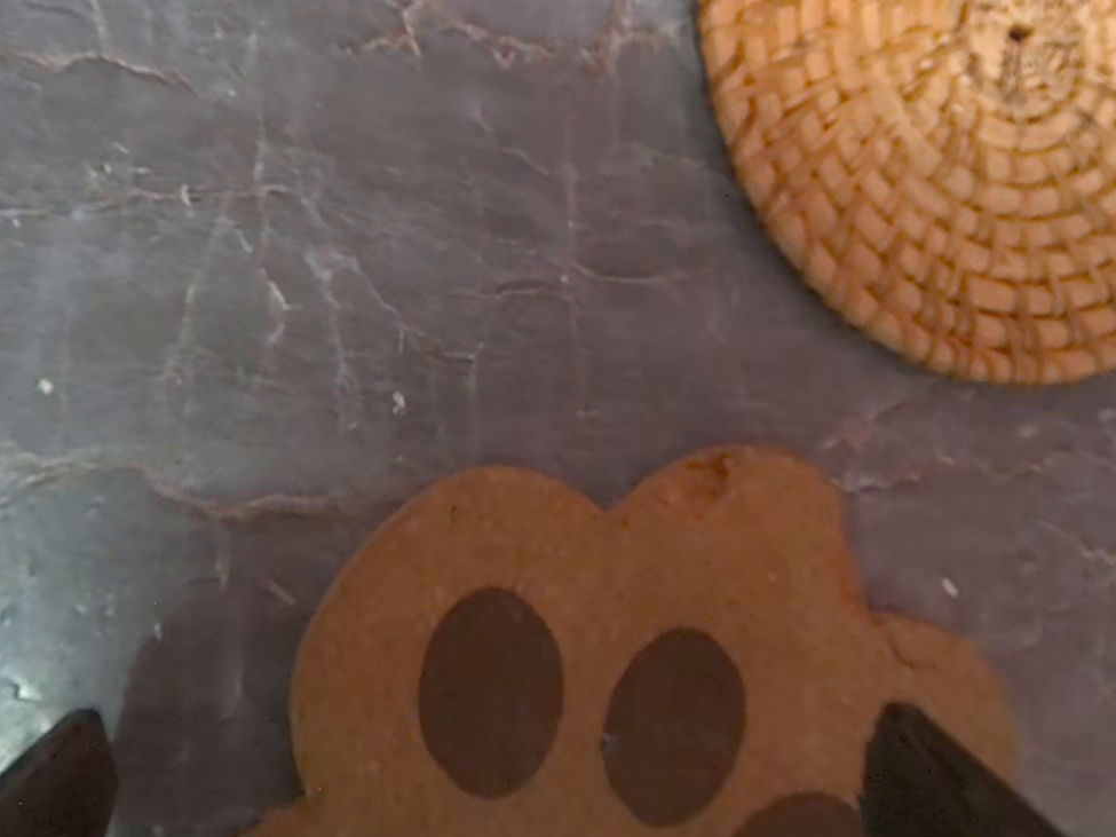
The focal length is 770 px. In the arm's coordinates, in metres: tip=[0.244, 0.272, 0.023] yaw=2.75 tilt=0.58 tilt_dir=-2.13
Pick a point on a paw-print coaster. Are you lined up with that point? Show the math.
Paw-print coaster: pixel (559, 782)
Spot straight below the gripper: (462, 724)
Gap right in the picture ~ 0.013 m
Gap up in the picture ~ -0.008 m
Picture right, in the arm's axes = (cos(yaw), sin(yaw)) = (cos(2.75), sin(2.75)) = (-0.924, 0.382)
Picture up, in the arm's axes = (-sin(yaw), cos(yaw)) = (-0.382, -0.924)
Move = gap right * picture right + gap up * picture up = 0.013 * (-0.924, 0.382) + (-0.008) * (-0.382, -0.924) = (-0.009, 0.012) m
Target = tip + move = (0.244, 0.272) + (-0.009, 0.012) = (0.235, 0.284) m
Length of the move = sqrt((-0.009)**2 + 0.012**2) = 0.015 m
Lined up (within 0.02 m)? 0.015 < 0.02, so yes
